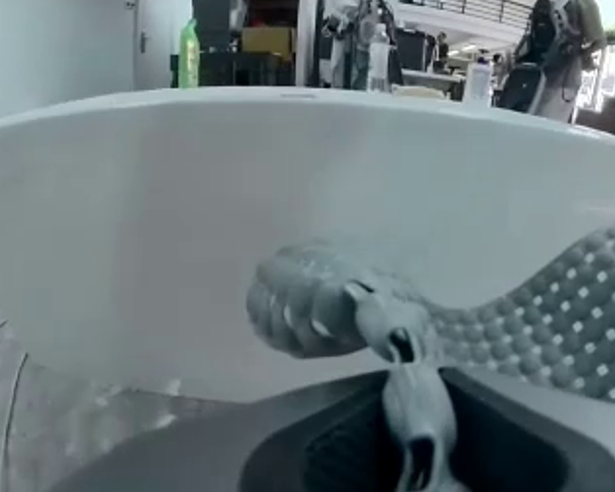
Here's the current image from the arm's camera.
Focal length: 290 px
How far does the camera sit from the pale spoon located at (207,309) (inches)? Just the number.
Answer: No pale spoon visible
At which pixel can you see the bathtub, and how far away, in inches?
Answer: (192,214), 16 inches
